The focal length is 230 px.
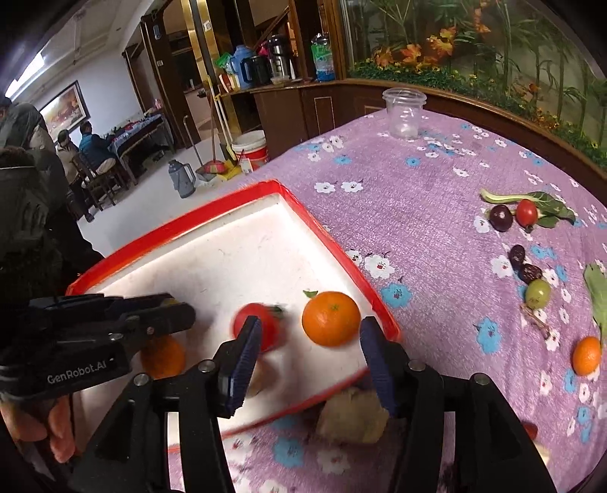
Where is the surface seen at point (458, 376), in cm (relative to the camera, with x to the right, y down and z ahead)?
(10.0, 7.8, 12.0)

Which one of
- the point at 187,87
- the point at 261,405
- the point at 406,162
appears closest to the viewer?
the point at 261,405

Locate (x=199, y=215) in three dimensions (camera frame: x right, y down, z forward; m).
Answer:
(-0.115, -0.048, 0.221)

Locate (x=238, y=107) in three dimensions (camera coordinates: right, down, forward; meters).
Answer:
(-0.605, -1.300, 1.590)

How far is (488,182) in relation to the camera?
243mm

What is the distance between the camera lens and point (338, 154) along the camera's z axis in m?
0.32

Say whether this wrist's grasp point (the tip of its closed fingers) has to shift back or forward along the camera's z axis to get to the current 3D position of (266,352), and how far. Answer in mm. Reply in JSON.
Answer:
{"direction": "forward", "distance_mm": 19}

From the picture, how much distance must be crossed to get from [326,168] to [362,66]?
1179mm

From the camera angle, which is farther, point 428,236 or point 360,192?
point 360,192

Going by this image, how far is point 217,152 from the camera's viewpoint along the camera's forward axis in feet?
6.87

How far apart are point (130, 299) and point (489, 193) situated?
38.1cm

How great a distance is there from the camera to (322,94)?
1.09 meters

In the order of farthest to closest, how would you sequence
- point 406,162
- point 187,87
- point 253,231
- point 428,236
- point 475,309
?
point 187,87, point 406,162, point 253,231, point 428,236, point 475,309

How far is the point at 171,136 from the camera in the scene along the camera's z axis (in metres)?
2.79

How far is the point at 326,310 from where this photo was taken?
0.13 metres

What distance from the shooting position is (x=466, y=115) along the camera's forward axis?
74.7cm

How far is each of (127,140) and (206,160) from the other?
141.7 centimetres

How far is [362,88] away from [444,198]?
3.817 feet

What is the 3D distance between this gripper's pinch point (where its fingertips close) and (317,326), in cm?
0.6

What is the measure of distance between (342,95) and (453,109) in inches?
24.82

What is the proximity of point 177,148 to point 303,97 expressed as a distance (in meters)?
2.90

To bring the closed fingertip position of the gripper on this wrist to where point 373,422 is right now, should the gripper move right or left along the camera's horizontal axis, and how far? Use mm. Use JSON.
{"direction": "right", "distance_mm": 30}

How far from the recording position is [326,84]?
40.70 inches

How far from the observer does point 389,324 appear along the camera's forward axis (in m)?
0.13

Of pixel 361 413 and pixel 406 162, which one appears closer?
pixel 361 413

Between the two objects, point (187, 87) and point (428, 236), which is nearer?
point (428, 236)

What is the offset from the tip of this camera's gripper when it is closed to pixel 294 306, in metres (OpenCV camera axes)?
(-0.012, -0.003, 0.040)
